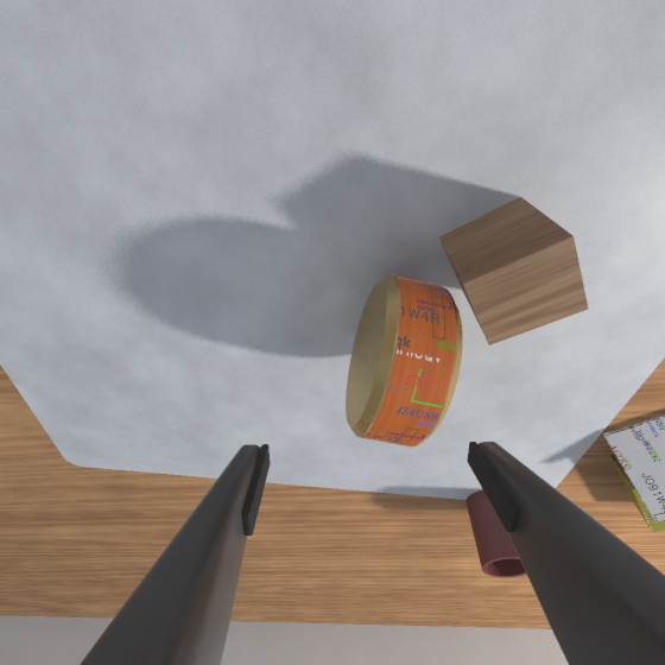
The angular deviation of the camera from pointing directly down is 37°.
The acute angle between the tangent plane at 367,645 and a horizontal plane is 90°.
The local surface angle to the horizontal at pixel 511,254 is 90°.
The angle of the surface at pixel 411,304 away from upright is 16°.
